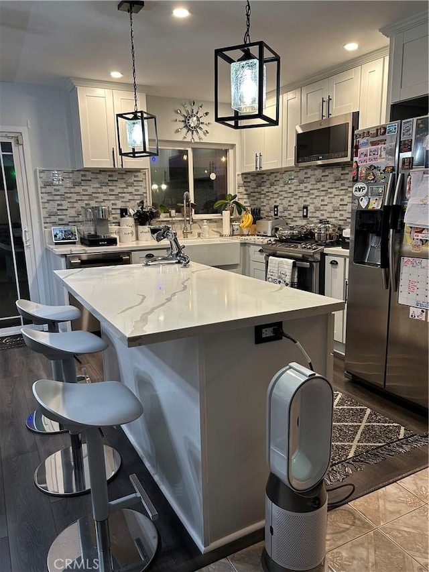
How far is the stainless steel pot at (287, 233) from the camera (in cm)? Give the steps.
Edge pixels: (275, 235), (303, 233)
Actual size ≈ 29.2 cm
Size in pixels = sqrt((303 - 275)^2 + (235 - 233)^2) = 28 px
Focal length ≈ 420 px
Depth = focal length * actual size / size in pixels = 420 * 29.2 / 28 = 438.0 cm
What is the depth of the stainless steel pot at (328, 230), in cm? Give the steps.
Edge pixels: (314, 232), (339, 232)
Actual size ≈ 24.5 cm
Size in pixels = 339 - 314 = 25 px
Depth = focal length * actual size / size in pixels = 420 * 24.5 / 25 = 411.6 cm
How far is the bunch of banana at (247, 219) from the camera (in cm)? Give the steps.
Edge pixels: (246, 210), (246, 229)
Actual size ≈ 23.2 cm
Size in pixels = 229 - 210 = 19 px
Depth = focal length * actual size / size in pixels = 420 * 23.2 / 19 = 512.8 cm
